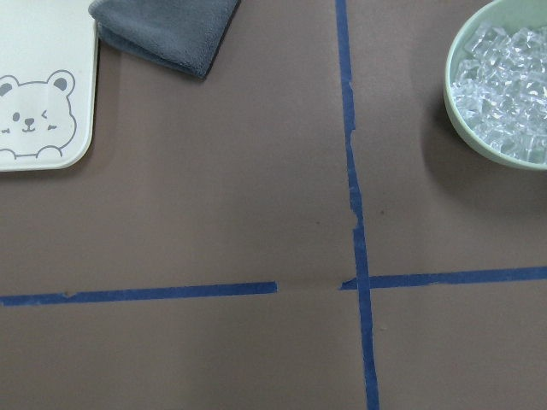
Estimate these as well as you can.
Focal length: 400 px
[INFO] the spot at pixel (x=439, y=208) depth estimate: 13.0 in
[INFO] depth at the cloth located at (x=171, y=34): 14.6 in
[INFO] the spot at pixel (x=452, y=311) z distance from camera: 12.4 in
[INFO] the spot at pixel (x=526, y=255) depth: 12.4 in
